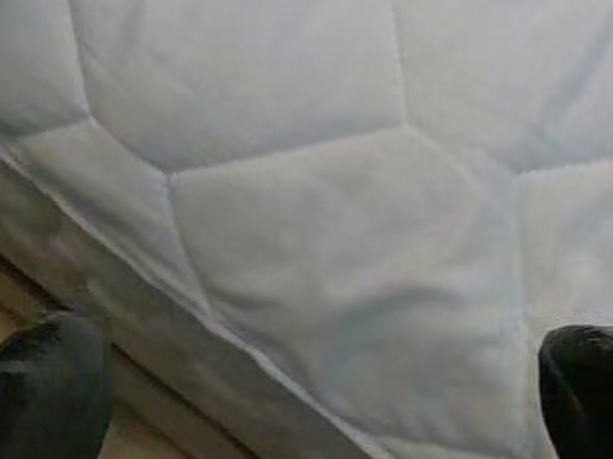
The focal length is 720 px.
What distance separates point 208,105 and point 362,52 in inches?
2.06

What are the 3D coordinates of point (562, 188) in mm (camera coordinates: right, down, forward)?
(73, -11, 212)

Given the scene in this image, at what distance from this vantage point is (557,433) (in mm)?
102

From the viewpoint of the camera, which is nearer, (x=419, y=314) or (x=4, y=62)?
(x=419, y=314)

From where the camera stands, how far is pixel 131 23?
0.803 ft

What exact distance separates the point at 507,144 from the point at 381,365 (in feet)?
0.260

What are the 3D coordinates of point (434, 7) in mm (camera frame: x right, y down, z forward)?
(39, -67, 227)

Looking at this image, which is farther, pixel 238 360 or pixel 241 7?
pixel 238 360

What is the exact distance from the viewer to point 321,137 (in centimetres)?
22.8

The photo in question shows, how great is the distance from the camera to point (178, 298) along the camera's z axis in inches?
10.93

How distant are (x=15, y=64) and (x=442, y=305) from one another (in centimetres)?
17.7

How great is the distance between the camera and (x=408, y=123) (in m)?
0.222

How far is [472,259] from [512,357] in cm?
3.1

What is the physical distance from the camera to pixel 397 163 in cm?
22.1

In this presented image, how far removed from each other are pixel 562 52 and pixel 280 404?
0.555 feet

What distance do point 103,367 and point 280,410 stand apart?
0.208 meters

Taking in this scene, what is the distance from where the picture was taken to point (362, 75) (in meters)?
0.226

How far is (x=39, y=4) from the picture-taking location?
257mm

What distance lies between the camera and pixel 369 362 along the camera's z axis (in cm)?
23.6

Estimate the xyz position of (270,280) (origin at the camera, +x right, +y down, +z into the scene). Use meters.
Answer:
(-0.013, 0.018, 0.242)
